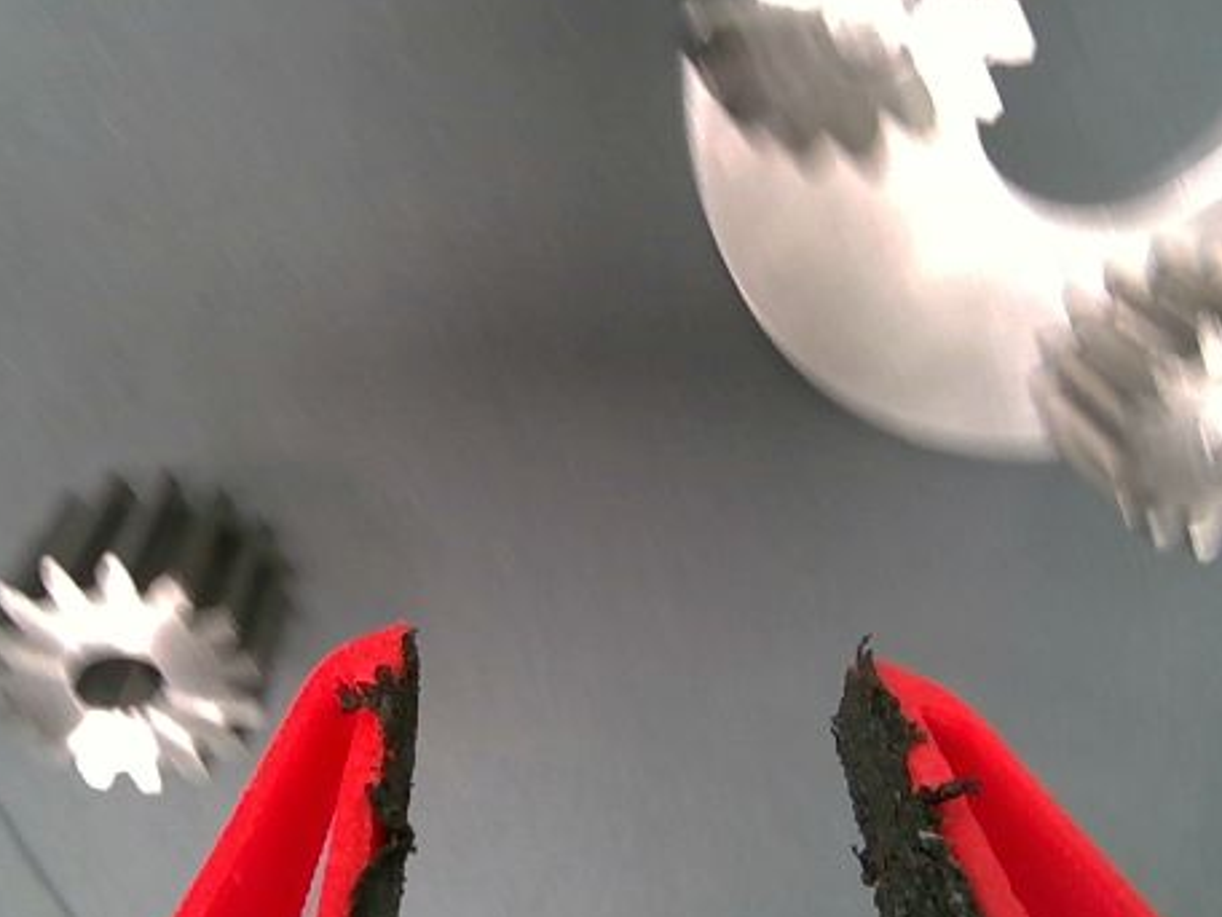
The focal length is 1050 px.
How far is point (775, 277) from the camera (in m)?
0.180
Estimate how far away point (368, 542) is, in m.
0.207
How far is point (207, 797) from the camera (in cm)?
23.7
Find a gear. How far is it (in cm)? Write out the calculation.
Location: (113, 644)
Edges: (48, 749), (240, 522)
Size in the image = sqrt((240 - 48)^2 + (749 - 522)^2) = 297 px
Actual size ≈ 5.8 cm
Depth = focal length * actual size / size in the image = 1050 * 5.8 / 297 = 20.5 cm
